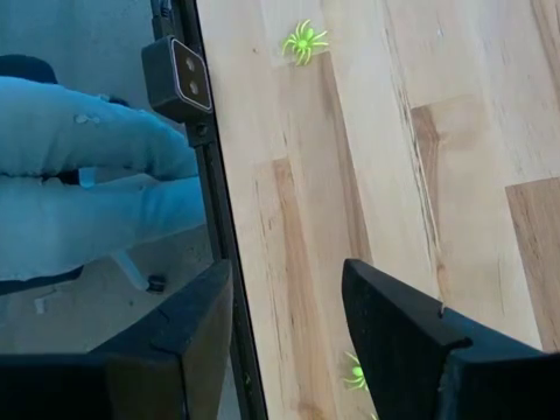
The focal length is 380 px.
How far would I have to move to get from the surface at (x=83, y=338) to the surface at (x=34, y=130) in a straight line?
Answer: 34.6 inches
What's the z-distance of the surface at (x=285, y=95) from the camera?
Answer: 11.1 inches
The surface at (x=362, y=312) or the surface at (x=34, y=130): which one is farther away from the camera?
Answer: The surface at (x=34, y=130)
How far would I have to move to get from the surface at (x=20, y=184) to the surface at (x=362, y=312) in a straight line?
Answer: 25.8 inches
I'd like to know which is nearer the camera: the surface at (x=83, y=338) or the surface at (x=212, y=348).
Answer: The surface at (x=212, y=348)
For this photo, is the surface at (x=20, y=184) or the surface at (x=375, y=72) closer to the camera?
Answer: The surface at (x=375, y=72)
